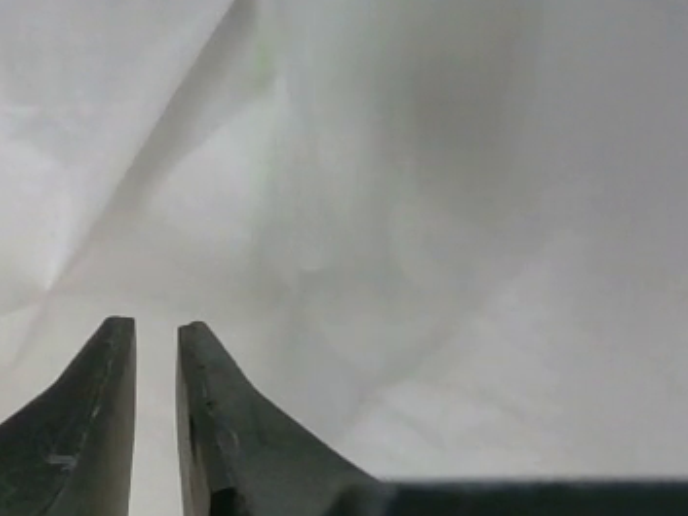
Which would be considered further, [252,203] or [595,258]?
[252,203]

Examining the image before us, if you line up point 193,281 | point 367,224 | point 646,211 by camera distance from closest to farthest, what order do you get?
point 646,211, point 367,224, point 193,281

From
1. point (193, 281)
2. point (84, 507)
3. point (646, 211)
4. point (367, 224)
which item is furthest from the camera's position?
point (193, 281)

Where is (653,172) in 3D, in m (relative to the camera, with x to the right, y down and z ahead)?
(0.055, -0.016, 0.168)

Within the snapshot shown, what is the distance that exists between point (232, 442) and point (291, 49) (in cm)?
12.2

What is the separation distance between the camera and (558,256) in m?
0.178

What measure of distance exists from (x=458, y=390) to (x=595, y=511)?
0.517 ft

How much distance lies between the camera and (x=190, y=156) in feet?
0.682

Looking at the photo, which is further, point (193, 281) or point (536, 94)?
point (193, 281)

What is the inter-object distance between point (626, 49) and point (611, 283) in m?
0.044

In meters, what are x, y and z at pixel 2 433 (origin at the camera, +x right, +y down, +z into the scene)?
(-0.038, 0.020, 0.088)

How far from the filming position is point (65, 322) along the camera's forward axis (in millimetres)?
216

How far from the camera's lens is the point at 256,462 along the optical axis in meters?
0.086

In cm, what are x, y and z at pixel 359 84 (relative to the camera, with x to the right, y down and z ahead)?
(0.3, -3.8, 18.7)

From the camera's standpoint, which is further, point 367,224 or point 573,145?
point 367,224

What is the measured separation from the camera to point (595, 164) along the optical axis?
0.563 ft

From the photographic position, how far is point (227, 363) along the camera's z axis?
0.121 metres

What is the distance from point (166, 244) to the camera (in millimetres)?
215

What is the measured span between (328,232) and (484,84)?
0.048 metres

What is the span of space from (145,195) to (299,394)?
63 mm

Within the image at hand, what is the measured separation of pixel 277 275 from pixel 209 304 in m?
0.022

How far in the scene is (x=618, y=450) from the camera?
7.11 inches

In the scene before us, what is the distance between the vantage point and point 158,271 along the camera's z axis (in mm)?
217
